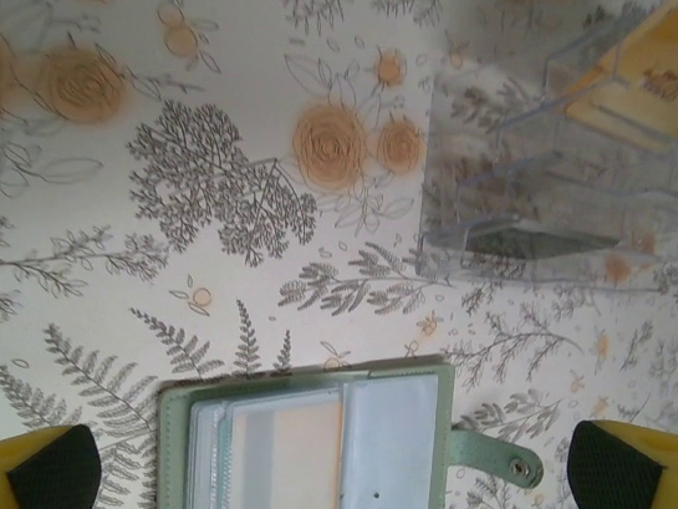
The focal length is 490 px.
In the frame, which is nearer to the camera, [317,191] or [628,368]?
[317,191]

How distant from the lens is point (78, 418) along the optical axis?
0.17 meters

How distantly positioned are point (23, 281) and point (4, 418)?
0.05 m

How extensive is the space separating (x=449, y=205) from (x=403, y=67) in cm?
7.7

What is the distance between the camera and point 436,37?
0.860 feet

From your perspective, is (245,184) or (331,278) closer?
(245,184)

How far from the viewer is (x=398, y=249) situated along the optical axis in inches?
9.99

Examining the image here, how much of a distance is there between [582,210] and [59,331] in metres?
0.32

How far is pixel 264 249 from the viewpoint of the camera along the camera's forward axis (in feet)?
0.70

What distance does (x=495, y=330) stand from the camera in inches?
11.70

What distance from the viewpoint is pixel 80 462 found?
0.285 feet

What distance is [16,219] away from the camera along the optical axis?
16.2 centimetres

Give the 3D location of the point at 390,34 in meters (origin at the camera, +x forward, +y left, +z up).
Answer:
(0.245, -0.025, 0.110)

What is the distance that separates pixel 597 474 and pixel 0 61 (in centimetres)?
20.3

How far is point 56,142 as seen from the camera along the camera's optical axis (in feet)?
0.55

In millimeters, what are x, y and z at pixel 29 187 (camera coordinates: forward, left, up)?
(164, 107, 23)

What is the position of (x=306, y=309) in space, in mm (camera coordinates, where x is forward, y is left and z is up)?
(225, 15, -26)

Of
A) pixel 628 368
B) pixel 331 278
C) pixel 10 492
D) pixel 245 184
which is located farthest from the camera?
pixel 628 368

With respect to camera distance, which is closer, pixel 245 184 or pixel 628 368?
pixel 245 184

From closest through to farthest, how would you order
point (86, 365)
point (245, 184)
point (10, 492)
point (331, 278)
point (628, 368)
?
point (10, 492)
point (86, 365)
point (245, 184)
point (331, 278)
point (628, 368)

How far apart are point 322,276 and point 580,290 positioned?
0.21 metres

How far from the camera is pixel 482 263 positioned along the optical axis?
0.29m

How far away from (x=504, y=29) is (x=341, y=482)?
10.54 inches
